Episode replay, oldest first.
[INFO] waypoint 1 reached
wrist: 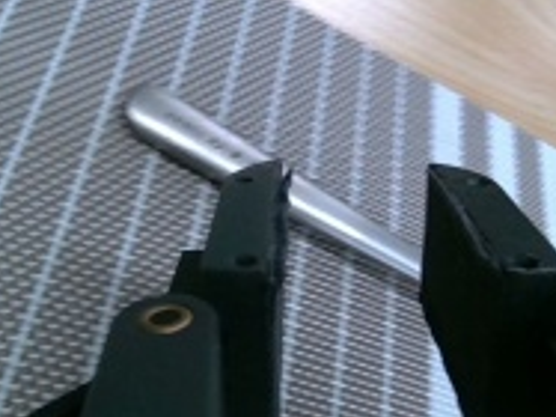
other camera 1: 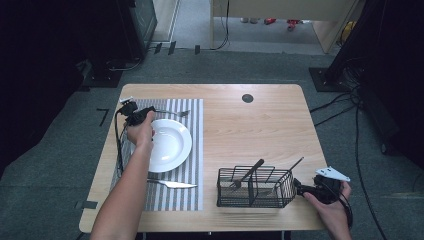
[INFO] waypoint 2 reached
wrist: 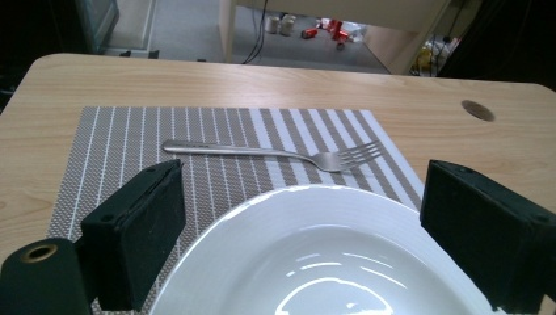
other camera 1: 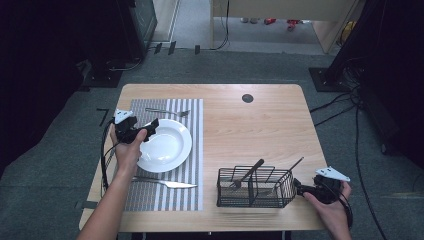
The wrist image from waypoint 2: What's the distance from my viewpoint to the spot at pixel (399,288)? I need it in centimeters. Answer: Roughly 18.2 centimeters
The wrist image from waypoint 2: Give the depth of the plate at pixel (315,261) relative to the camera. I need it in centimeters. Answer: Roughly 18.2 centimeters
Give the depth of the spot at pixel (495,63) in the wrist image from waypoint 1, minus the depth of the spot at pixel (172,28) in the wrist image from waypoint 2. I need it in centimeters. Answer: -165.8 centimeters
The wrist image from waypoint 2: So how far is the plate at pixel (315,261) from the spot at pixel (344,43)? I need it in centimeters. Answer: Roughly 230.1 centimeters
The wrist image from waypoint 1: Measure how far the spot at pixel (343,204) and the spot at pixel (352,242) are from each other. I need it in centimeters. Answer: Roughly 1.0 centimeters
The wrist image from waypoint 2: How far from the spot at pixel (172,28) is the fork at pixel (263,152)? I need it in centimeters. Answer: Roughly 196.0 centimeters
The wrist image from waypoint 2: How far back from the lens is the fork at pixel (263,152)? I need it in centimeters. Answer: Roughly 25.7 centimeters
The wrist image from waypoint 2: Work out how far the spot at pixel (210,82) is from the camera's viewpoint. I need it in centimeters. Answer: Roughly 32.2 centimeters
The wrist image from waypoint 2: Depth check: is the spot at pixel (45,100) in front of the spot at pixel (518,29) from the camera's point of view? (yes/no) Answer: Yes
